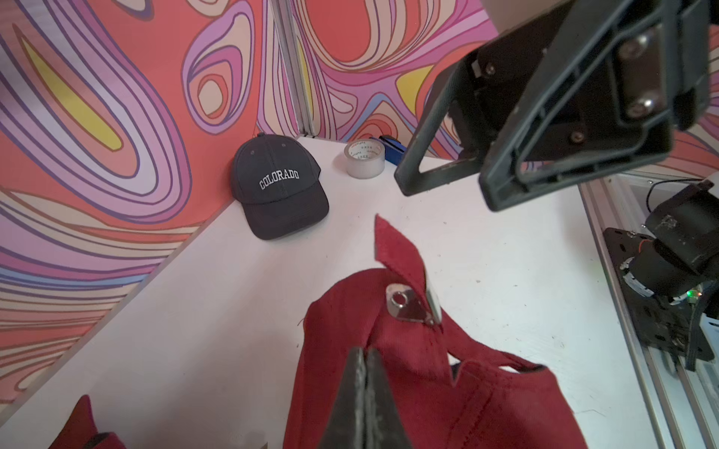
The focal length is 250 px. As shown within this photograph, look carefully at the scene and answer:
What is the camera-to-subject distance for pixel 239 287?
1.364ft

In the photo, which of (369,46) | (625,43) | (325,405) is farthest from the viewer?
(369,46)

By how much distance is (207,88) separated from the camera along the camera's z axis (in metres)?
0.51

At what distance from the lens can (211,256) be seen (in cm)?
46.4

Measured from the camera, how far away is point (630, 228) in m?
0.45

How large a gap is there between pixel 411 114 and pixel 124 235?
0.65 metres

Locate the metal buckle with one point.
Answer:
(409, 308)

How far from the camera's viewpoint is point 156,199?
0.46 m

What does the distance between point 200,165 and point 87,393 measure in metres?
0.38

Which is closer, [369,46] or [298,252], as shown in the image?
[298,252]

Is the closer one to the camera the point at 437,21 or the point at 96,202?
the point at 96,202

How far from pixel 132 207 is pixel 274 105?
0.41 metres

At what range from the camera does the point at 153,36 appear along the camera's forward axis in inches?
16.03

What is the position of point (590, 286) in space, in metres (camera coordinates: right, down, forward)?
(0.349, 0.094, 0.381)

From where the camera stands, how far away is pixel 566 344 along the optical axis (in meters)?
0.33

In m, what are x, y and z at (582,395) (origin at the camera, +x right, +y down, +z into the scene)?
(0.257, 0.191, 0.292)

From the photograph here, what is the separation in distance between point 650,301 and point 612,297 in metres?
0.04

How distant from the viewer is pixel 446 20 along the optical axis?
517mm
